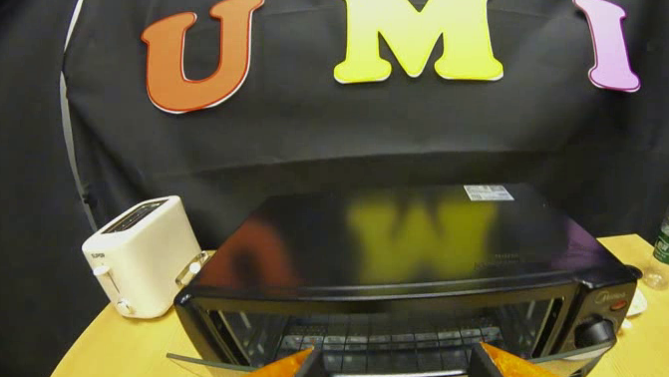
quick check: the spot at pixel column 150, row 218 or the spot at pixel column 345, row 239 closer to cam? The spot at pixel column 345, row 239, it seems.
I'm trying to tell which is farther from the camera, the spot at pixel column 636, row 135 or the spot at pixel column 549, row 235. The spot at pixel column 636, row 135.
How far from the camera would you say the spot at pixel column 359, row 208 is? Roughly 28.2 centimetres.
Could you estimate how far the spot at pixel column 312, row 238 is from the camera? I'd estimate 23.5 centimetres.
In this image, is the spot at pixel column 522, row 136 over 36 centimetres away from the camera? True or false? True.
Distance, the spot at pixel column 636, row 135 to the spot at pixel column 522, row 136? It's about 32.2 centimetres.
